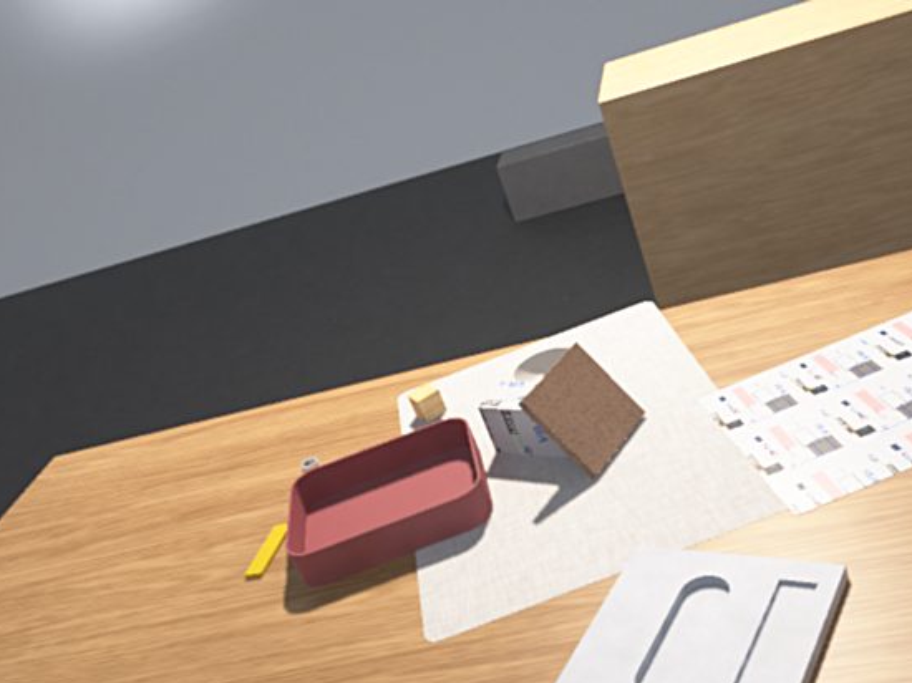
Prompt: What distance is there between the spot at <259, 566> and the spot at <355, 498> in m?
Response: 0.112

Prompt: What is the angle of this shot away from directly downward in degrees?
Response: 66

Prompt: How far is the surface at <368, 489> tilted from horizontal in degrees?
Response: 1

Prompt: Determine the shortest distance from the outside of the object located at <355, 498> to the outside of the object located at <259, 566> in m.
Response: 0.014

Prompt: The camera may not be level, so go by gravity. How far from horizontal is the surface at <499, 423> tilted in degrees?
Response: 90

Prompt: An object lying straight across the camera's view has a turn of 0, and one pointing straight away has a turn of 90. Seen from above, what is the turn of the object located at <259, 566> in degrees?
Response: 74

